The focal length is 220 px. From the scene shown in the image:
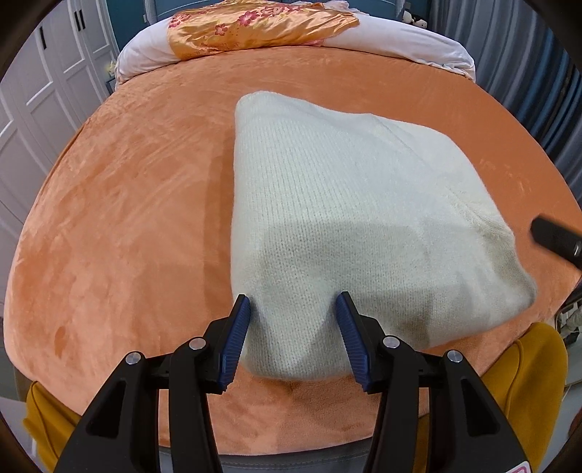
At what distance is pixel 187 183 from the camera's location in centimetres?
24.8

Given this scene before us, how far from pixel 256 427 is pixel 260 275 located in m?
0.127

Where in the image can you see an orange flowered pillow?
(254, 28)

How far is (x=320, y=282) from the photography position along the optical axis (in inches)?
4.57

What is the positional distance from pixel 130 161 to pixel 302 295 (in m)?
0.365

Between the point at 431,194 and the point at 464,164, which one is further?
the point at 464,164

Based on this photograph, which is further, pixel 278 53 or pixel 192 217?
pixel 278 53

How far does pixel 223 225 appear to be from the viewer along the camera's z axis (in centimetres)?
21.6

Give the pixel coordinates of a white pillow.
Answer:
(400, 39)

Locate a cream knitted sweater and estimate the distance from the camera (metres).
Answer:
(346, 218), 0.124 metres

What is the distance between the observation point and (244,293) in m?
0.119

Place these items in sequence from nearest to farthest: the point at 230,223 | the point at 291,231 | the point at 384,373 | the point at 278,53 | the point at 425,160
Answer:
the point at 384,373, the point at 291,231, the point at 425,160, the point at 230,223, the point at 278,53

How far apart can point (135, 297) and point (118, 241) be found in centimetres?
8.4

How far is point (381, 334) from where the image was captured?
0.268 feet

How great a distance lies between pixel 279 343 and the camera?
109 mm

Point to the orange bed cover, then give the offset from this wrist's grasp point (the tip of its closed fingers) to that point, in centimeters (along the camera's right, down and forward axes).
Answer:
[127, 218], offset (-20.8, -6.7, 9.6)

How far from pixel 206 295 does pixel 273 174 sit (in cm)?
11.4

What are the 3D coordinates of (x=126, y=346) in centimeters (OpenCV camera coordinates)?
(-15.6, 9.6, 15.2)

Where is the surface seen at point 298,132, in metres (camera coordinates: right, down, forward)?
(0.004, -0.086, 0.161)

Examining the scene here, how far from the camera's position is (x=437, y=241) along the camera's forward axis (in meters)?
0.130

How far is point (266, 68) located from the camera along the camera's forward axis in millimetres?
458
